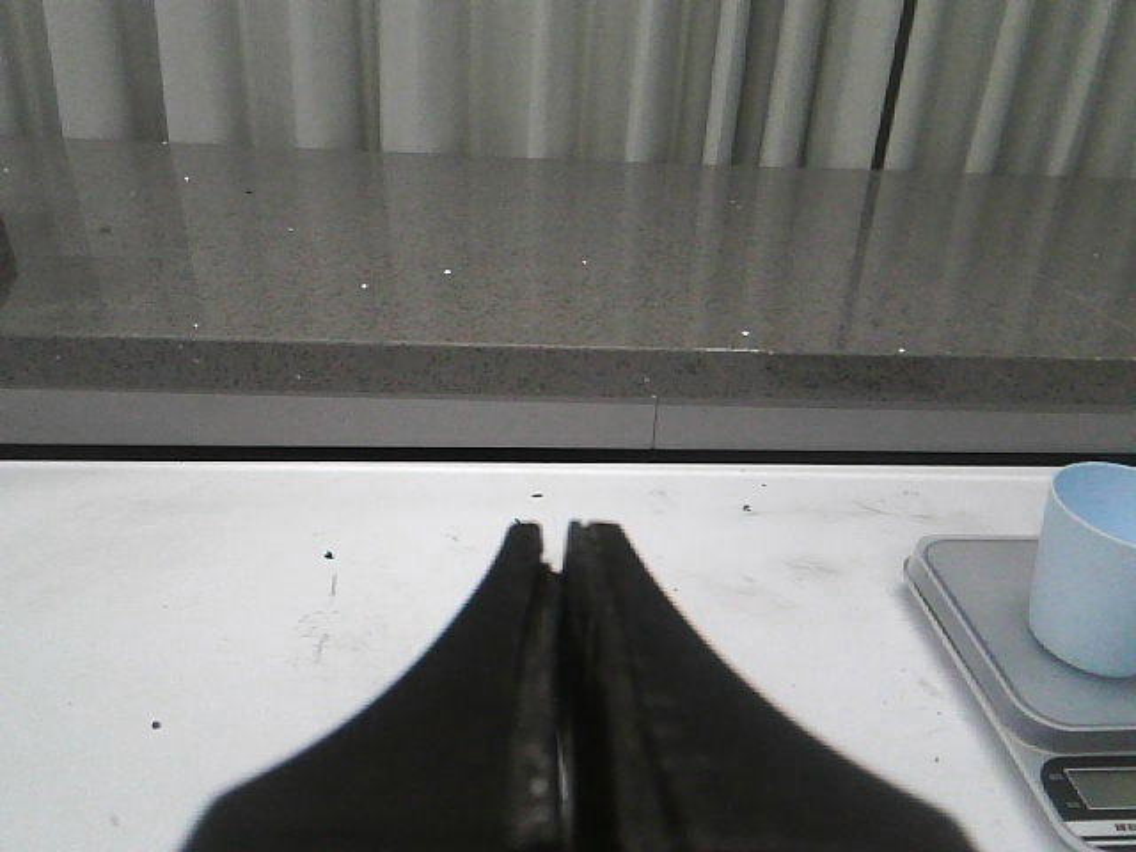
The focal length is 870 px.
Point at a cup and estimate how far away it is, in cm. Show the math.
Location: (1083, 595)
Opposite edges: (1081, 464), (1081, 668)
Size in the image = 668 - 464 = 204 px
Actual size: about 9.9 cm
Depth = focal length * actual size / size in the image = 870 * 9.9 / 204 = 42.2 cm
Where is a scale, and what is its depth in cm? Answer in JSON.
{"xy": [1062, 719], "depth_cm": 39.7}
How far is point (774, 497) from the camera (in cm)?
61.8
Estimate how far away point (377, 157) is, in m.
1.13
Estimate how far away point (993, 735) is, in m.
0.43
